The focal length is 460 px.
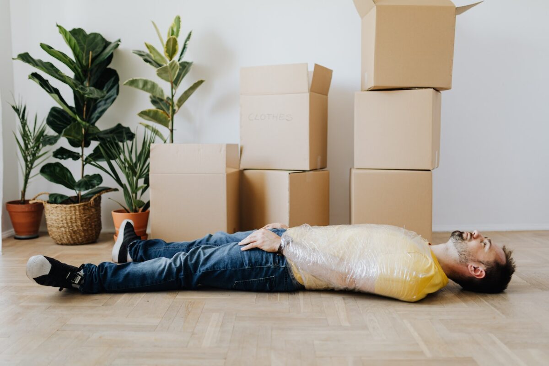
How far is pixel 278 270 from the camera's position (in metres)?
1.70

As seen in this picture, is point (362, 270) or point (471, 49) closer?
point (362, 270)

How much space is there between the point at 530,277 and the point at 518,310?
48 cm

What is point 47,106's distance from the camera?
10.1 feet

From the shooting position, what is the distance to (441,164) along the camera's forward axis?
303 centimetres

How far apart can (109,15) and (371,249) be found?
2.38 m

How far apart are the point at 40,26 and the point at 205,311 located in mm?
2466

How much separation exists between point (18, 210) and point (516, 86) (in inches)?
128

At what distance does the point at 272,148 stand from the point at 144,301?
3.83 feet

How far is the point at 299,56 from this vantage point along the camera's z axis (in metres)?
2.97

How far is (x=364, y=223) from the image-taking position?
7.90ft

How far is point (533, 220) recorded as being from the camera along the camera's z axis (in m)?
3.04

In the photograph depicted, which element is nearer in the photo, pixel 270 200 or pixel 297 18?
pixel 270 200

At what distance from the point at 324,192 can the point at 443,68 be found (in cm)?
94

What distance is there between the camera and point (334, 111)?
9.90 ft

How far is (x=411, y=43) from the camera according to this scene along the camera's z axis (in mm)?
2238

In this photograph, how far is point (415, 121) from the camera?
2.33 meters

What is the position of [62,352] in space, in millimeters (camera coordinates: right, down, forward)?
(-574, 459, 1244)

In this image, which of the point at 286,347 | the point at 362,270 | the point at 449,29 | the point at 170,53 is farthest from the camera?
the point at 170,53

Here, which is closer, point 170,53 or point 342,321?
point 342,321

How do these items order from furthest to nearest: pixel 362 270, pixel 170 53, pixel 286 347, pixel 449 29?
pixel 170 53, pixel 449 29, pixel 362 270, pixel 286 347

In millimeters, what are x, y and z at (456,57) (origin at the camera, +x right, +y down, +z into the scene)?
(1176, -807, 2955)

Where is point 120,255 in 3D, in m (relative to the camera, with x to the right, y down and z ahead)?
(-0.65, 0.31, 1.93)
